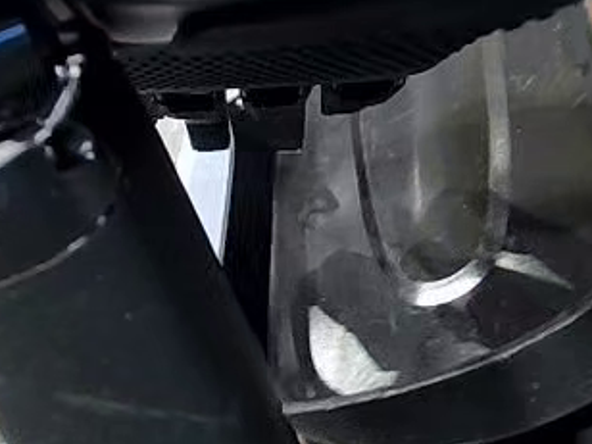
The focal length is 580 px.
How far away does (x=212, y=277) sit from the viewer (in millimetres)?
75

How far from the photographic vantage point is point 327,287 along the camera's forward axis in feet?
0.814

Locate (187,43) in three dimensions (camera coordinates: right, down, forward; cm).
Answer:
(-1.3, -2.1, 6.6)

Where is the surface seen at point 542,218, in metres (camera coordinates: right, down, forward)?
(0.077, -0.001, 0.199)

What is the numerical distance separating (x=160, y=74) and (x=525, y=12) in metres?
0.042

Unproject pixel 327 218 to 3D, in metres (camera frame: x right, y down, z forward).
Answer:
(0.013, -0.002, 0.264)

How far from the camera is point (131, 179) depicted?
0.202ft

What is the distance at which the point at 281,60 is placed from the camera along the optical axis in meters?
0.073

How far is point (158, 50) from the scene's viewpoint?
6.6cm

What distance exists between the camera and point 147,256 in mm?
64

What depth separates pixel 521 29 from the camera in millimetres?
229

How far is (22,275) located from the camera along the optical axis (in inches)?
2.24

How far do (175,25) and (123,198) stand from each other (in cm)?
1.9

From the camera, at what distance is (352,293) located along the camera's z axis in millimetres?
239

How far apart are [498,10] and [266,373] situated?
0.057 meters

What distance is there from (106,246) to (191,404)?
1.01 inches

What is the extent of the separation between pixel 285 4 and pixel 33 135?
2.8 centimetres
